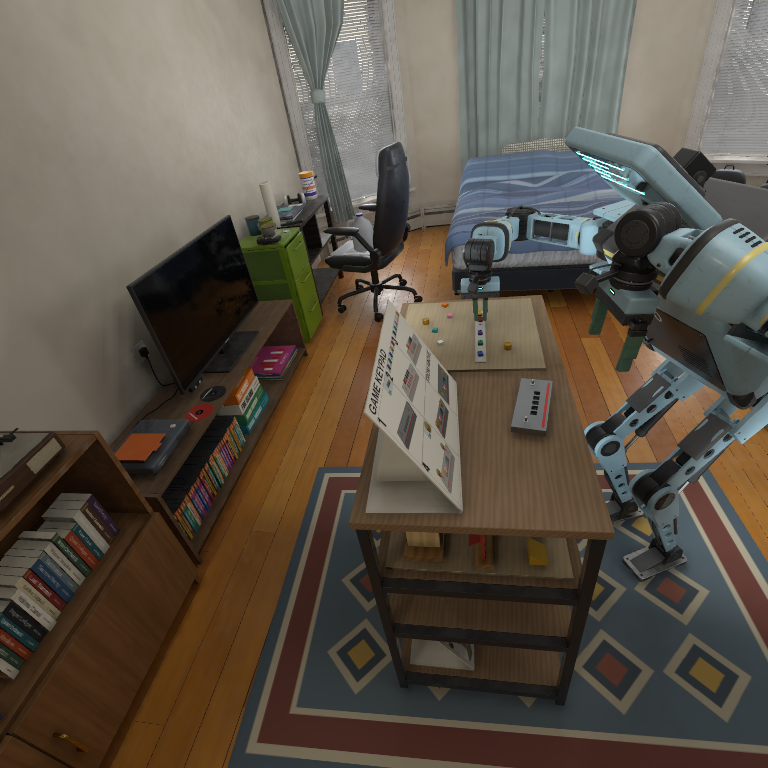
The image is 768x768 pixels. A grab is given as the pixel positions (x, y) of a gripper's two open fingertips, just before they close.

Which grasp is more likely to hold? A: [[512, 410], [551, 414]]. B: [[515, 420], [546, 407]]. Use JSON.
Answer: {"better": "A", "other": "too_narrow"}

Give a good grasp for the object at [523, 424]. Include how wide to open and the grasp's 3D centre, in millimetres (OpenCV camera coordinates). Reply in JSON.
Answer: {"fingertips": [[513, 405], [552, 410]], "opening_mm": 90, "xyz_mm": [358, 58, 1076]}

